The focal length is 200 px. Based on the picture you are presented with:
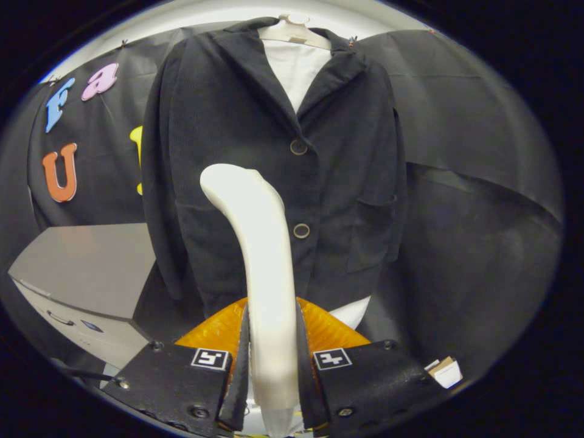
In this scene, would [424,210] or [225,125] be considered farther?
[424,210]

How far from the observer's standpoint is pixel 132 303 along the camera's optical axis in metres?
0.17

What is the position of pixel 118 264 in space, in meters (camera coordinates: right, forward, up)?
(-0.293, 0.225, -0.089)

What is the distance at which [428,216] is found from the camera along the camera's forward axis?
48.4 centimetres

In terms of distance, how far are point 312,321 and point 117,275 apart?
306mm

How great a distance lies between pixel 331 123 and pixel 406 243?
53.3 centimetres

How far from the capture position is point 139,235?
1.035ft

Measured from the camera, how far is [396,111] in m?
0.27

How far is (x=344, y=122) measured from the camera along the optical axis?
23.8 cm

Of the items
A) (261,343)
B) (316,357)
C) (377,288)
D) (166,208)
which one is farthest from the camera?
(377,288)

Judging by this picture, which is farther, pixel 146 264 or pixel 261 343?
pixel 146 264

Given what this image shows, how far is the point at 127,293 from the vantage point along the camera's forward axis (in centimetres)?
17.9

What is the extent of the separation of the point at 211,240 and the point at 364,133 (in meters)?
0.28

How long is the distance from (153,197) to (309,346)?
259 mm

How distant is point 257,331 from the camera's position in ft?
0.32

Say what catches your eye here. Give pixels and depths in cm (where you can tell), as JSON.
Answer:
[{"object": "pale hanger", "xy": [295, 33]}, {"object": "white shirt", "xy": [299, 70]}, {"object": "dark jacket", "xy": [247, 139], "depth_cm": 20.2}, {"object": "garment steamer", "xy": [262, 243], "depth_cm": 11.8}, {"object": "small white tag", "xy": [444, 371]}, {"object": "grey cabinet", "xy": [83, 267]}]

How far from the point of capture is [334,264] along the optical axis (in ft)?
0.99

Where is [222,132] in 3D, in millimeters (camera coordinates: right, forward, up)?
(-76, 189, 112)
